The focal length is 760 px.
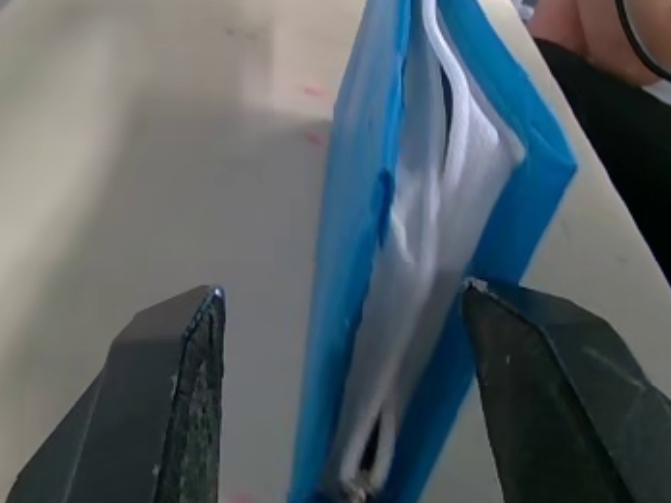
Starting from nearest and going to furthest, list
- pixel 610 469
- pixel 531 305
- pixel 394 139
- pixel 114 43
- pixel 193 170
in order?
pixel 610 469 → pixel 531 305 → pixel 394 139 → pixel 193 170 → pixel 114 43

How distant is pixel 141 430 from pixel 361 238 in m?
0.051

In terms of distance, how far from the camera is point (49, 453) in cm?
6.4

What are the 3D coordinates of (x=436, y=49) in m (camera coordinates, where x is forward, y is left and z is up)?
(0.116, -0.015, 0.031)

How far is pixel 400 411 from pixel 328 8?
280 millimetres

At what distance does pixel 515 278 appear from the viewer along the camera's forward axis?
10.6cm

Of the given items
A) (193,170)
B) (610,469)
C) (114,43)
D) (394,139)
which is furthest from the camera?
(114,43)

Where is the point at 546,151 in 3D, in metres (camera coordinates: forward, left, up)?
(0.099, -0.027, 0.013)

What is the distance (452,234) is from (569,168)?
0.056 feet

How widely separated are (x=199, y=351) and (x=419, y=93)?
0.187 ft

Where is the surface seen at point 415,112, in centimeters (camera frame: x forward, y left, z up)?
(11.4, -1.2, 2.1)

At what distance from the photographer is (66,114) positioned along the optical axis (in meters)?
0.223

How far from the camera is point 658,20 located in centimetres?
85.7

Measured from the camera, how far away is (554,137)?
0.101 meters

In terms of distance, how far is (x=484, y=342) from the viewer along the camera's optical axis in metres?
0.097

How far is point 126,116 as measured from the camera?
23.2cm

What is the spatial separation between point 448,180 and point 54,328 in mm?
97

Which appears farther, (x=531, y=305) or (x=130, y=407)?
(x=531, y=305)

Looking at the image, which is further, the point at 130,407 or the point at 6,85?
the point at 6,85

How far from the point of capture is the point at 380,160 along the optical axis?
0.109 meters

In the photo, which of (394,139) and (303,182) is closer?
(394,139)

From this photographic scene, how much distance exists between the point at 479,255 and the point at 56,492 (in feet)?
0.208

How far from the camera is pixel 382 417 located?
120 mm
